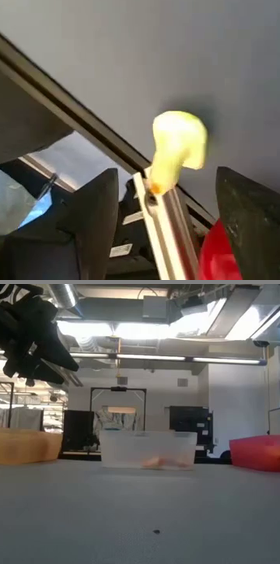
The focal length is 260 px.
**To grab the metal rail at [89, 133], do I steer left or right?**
Left

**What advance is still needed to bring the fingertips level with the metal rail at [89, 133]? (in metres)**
0.041 m

